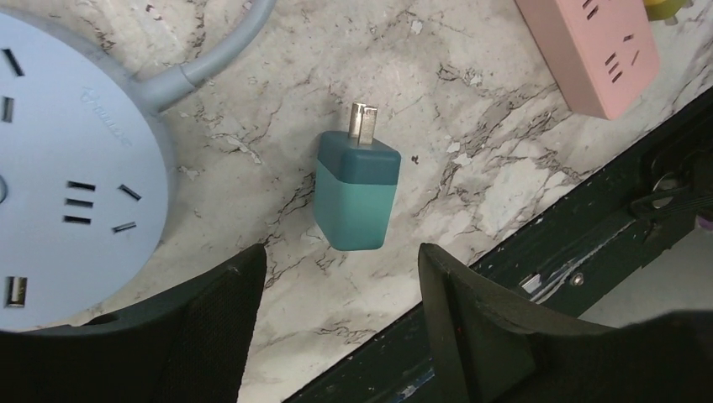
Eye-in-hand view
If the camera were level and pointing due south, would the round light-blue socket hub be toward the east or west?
East.
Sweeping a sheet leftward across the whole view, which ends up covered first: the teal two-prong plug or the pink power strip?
The pink power strip.
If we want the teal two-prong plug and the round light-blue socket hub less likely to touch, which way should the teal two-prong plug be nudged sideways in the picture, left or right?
Right.
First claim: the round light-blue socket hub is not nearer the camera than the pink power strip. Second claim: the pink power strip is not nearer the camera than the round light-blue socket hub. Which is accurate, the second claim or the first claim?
The second claim.
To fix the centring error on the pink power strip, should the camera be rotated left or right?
Right.
